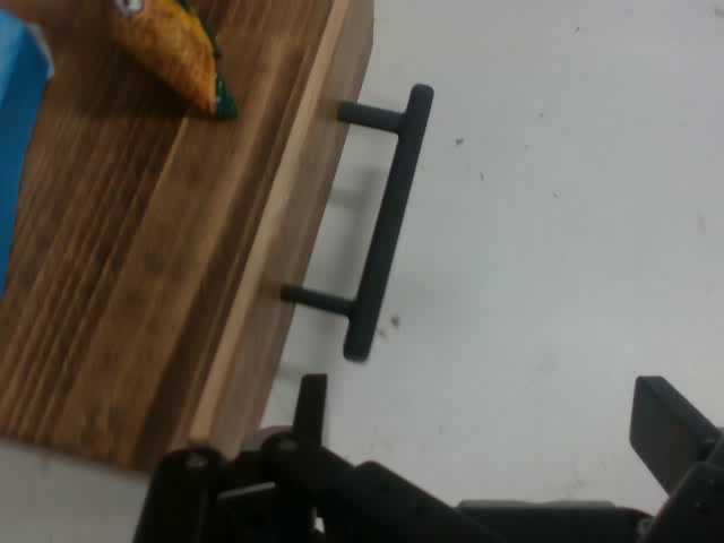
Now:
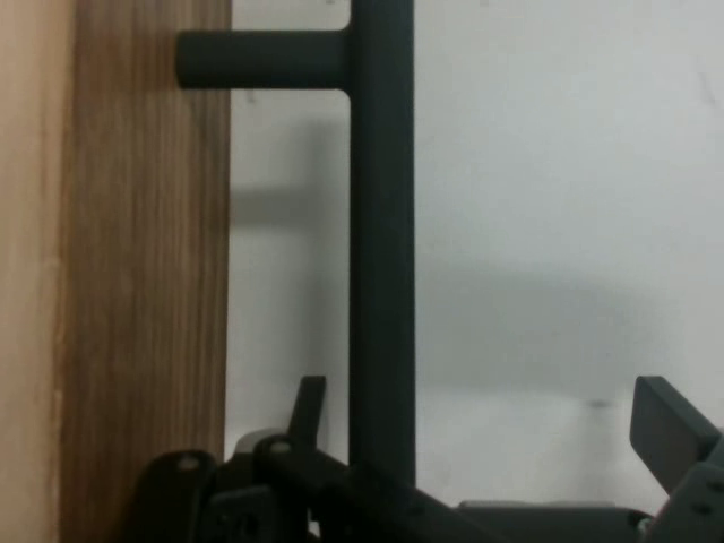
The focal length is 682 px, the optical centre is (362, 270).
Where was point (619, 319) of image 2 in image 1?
[652, 306]
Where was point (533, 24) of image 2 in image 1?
[627, 169]
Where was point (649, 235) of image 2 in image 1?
[672, 272]
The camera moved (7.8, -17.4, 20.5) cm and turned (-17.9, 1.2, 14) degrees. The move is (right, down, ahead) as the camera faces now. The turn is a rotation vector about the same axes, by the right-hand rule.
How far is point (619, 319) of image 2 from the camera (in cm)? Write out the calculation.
Match in image 1: (652, 306)
Lens distortion: small
With the camera's turn undone = (652, 306) rotated by (17.9, -1.2, -14) degrees = (623, 17)
Shift in y = 17 − 319 = -302 px
Pixels from centre = 17 − 270 = -253 px
Depth = (focal length × move down − pixels from centre × move ahead) / shift = (682 × (-17.4) − (-253) × 20.5) / (-302) = (-11866.8 − (-5186.5)) / (-302) = -6680.3 / (-302) = 22.1 cm
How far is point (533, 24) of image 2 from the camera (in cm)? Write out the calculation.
Match in image 1: (627, 169)
Lens distortion: small
With the camera's turn undone = (627, 169) rotated by (17.9, -1.2, -14) degrees = (577, -133)
Shift in y = -133 − 24 = -157 px
Pixels from centre = -133 − 270 = -403 px
Depth = (focal length × move down − pixels from centre × move ahead) / shift = (682 × (-17.4) − (-403) × 20.5) / (-157) = (-11866.8 − (-8261.5)) / (-157) = -3605.3 / (-157) = 23.0 cm
